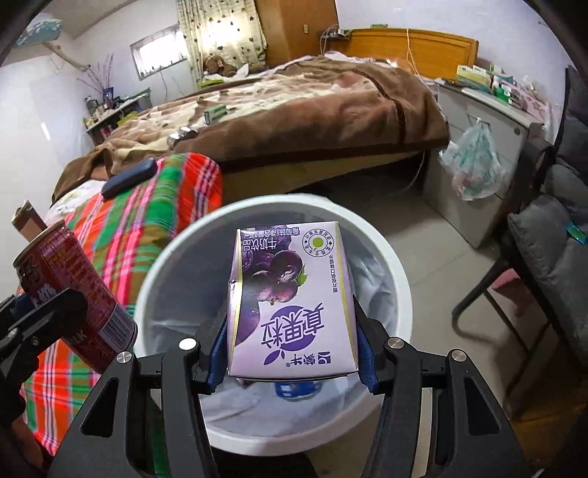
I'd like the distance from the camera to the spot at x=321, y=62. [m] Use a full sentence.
Seen from the camera, the spot at x=321, y=62 lies at a depth of 1.241 m.
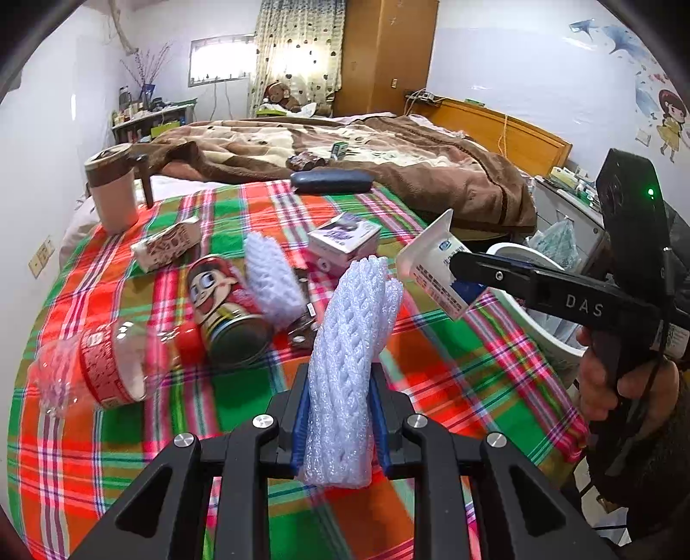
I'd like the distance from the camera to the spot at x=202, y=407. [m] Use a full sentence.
Seen from the camera, the spot at x=202, y=407 lies at a depth of 0.157 m.
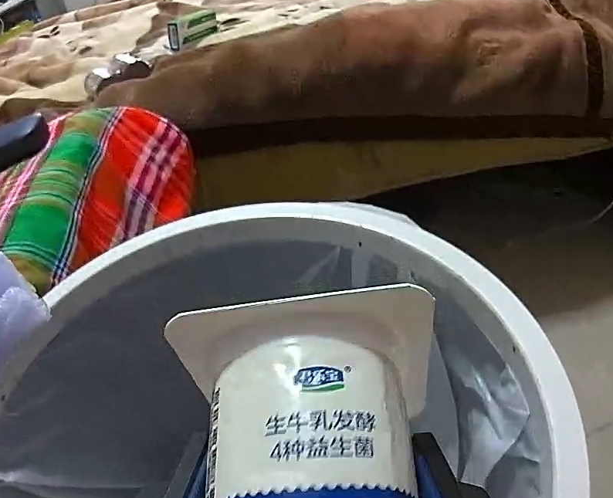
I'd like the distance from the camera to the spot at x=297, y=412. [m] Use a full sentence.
Seen from the camera, the spot at x=297, y=412 lies at a depth of 0.087 m.
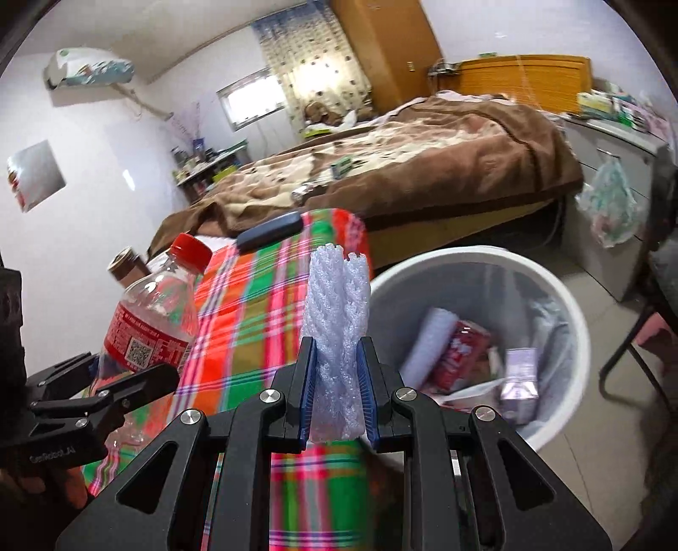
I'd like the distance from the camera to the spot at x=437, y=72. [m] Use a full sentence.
Seen from the camera, the spot at x=437, y=72 lies at a depth of 1.367 m.
